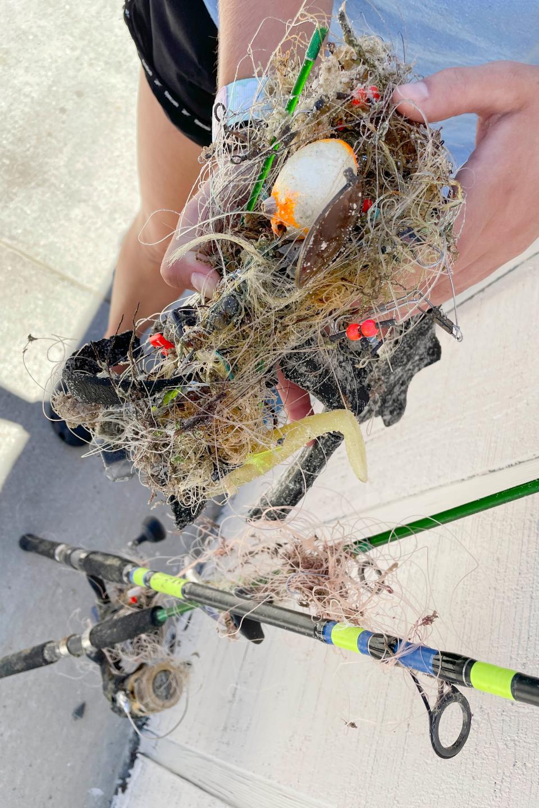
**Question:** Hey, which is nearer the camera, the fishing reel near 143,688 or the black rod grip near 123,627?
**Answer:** the black rod grip

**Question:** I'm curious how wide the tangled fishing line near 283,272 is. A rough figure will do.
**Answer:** 6 inches

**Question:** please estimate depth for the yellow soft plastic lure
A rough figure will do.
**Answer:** 24 inches

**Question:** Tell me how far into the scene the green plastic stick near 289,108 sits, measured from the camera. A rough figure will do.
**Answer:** 21 inches

